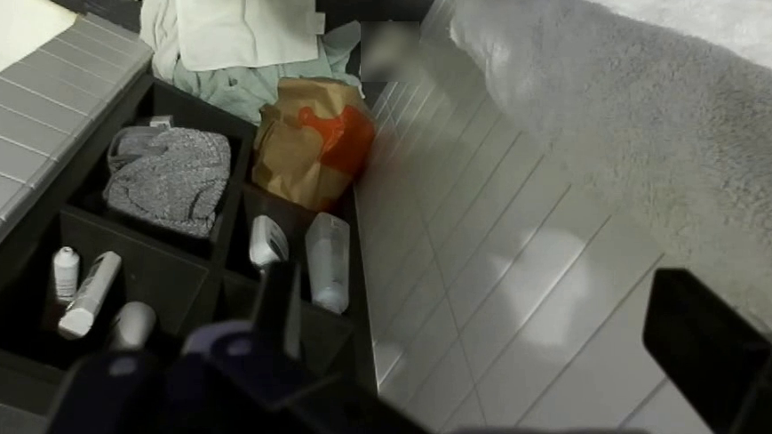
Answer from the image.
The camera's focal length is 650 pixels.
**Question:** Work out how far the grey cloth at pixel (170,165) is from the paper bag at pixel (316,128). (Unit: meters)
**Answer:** 0.274m

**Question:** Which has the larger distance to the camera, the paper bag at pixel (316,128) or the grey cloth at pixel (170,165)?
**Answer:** the paper bag

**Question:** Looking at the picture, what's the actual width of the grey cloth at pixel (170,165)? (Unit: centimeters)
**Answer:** 17.0cm

